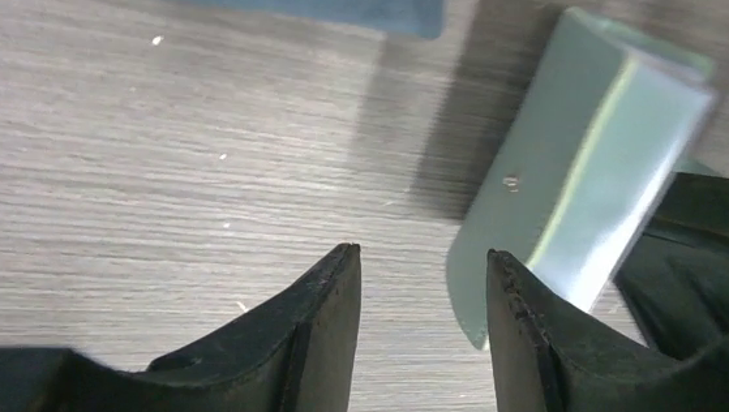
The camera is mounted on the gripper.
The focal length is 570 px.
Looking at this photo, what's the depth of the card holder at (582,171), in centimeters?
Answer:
About 17.1 centimeters
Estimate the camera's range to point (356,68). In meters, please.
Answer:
About 0.202 meters
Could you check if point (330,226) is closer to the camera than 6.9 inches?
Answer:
No
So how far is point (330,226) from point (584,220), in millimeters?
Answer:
About 105 millimeters
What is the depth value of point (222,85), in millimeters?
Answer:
About 197 millimeters
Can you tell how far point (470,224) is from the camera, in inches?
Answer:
About 9.2 inches
